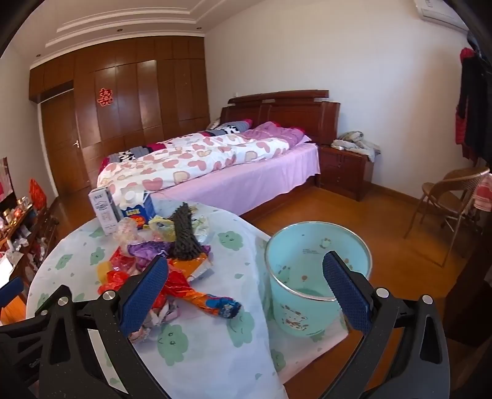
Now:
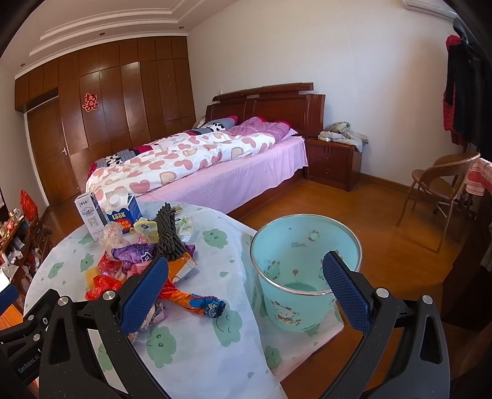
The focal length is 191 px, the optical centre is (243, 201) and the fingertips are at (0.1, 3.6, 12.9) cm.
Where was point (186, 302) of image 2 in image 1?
[201, 302]
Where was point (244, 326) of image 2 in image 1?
[256, 328]
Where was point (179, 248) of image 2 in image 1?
[196, 248]
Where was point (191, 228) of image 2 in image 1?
[207, 229]
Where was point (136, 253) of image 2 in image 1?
[152, 251]
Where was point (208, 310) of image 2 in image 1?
[223, 310]
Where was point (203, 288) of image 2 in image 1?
[218, 288]
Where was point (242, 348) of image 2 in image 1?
[253, 349]
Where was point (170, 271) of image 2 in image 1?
[186, 270]
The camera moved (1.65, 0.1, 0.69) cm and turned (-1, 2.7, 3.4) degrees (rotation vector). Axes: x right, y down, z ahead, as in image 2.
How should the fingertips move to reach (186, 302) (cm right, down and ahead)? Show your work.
Match in image 1: (201, 302)
Lens distortion: too large to triangulate
Estimated depth ≈ 21.9 cm
Right of the camera ≈ -7.6 cm
Down from the camera ≈ 13.5 cm
Offset = (right, down, depth) - fingertips = (-7.6, 13.5, 21.9) - (0.1, 3.6, 12.9) = (-7.7, 9.9, 9.0) cm
If I closed now, would that point be between the fingertips? no
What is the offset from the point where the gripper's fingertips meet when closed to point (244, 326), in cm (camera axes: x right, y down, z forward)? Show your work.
Match in image 1: (256, 328)
Lens distortion: too large to triangulate
Estimated depth ≈ 21.7 cm
Right of the camera ≈ 0.1 cm
Down from the camera ≈ 17.0 cm
Offset = (right, down, depth) - fingertips = (0.1, 17.0, 21.7) - (0.1, 3.6, 12.9) = (0.0, 13.4, 8.8) cm
If I closed now, would that point be between the fingertips? no
